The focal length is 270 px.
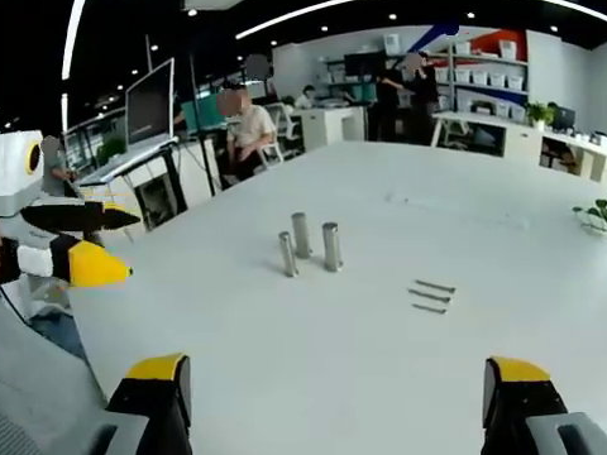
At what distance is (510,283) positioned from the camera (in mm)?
270

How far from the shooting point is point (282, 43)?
17.350ft

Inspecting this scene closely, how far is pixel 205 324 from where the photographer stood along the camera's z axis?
294 mm

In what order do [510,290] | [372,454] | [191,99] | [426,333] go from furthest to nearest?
1. [191,99]
2. [510,290]
3. [426,333]
4. [372,454]

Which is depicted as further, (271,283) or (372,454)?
(271,283)

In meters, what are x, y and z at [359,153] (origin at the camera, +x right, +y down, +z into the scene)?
(0.203, -0.273, 0.944)

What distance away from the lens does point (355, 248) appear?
39.7 centimetres

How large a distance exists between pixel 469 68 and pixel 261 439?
5799mm

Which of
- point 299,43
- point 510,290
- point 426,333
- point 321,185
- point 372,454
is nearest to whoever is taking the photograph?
point 372,454

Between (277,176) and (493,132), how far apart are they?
4232mm

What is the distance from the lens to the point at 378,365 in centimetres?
21.7

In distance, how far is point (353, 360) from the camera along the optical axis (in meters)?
0.227

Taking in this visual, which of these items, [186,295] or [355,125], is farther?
[355,125]

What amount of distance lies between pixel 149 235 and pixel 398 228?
0.526 meters

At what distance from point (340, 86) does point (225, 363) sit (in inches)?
228.62

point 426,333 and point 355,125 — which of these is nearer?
point 426,333

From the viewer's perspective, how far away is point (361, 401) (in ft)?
0.616

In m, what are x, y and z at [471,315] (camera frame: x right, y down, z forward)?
(0.186, 0.097, 0.245)

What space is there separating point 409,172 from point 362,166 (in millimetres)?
153

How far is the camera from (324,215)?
0.510 meters

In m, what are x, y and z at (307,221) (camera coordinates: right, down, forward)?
(0.008, -0.011, 0.497)

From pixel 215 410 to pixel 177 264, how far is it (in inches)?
11.11

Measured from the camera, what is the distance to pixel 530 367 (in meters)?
0.091
